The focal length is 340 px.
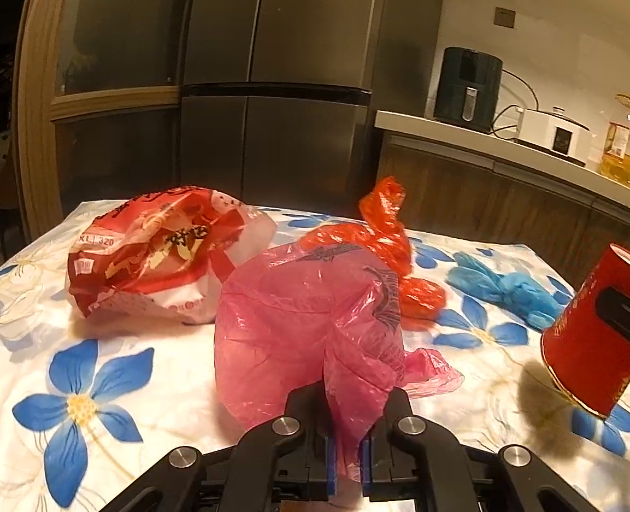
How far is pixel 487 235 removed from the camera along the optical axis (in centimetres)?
83.8

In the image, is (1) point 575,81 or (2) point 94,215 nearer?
(2) point 94,215

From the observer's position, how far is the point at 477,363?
8.44 inches

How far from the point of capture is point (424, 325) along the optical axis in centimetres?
25.1

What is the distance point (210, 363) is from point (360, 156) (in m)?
0.78

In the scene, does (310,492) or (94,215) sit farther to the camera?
(94,215)

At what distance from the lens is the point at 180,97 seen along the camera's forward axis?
1.11m

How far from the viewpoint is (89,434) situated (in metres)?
0.13

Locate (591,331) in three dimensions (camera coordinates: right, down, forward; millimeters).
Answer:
(149, 39, 134)

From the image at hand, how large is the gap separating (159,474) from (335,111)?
2.835 feet

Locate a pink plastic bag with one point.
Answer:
(305,326)

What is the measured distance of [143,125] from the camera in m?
1.07

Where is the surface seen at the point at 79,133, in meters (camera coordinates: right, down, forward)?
(-0.768, -0.406, 0.844)

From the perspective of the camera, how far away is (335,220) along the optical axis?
45.3 centimetres

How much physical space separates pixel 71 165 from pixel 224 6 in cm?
70.2

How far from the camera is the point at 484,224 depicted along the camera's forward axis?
2.733 feet

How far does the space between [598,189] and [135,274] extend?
925 millimetres

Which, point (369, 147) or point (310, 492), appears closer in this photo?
point (310, 492)
